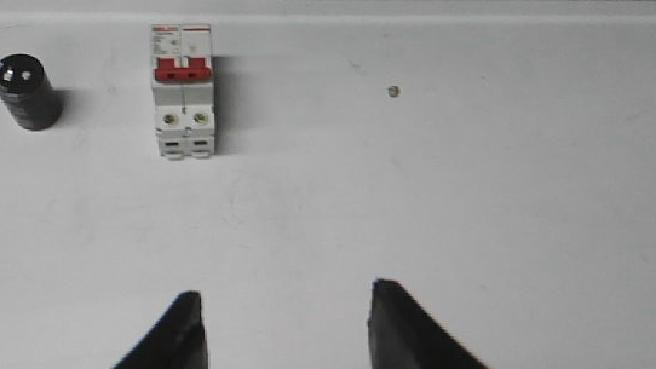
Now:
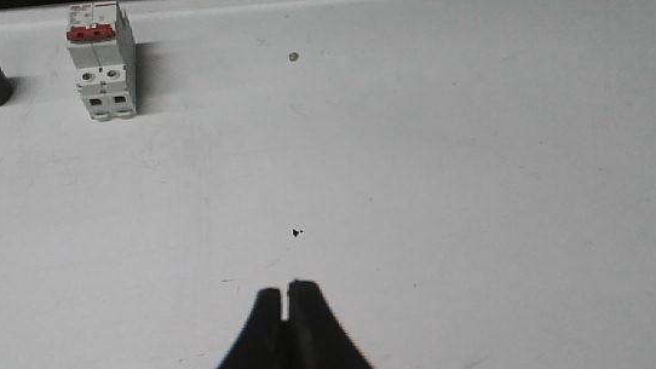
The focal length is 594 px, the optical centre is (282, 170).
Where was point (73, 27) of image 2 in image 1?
[158, 59]
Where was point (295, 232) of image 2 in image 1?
hidden
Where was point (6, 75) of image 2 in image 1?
[54, 88]
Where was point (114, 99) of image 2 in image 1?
[194, 143]
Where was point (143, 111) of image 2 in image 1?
[221, 151]
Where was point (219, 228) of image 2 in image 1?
[316, 316]
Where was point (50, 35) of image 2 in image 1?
[104, 35]
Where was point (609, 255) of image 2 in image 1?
out of view
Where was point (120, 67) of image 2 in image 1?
[208, 108]
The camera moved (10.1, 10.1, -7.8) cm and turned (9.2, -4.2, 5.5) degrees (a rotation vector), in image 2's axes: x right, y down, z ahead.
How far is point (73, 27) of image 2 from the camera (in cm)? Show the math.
Same point in image 1: (158, 59)
Lens distortion: small
Without the rotation = (158, 59) rotated by (-9.2, 4.2, -5.5) degrees = (199, 166)
Shift in y = 166 − 27 = 139 px
Pixels from centre = 166 − 170 = -4 px
Depth = (focal length × move down − pixels from centre × move ahead) / shift = (594 × 10.1 − (-4) × (-7.8)) / 139 = (5999.4 − 31.2) / 139 = 5968.2 / 139 = 42.9 cm
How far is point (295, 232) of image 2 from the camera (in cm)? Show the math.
Same point in image 1: hidden, so can't triangulate
Depth ≈ 41.4 cm
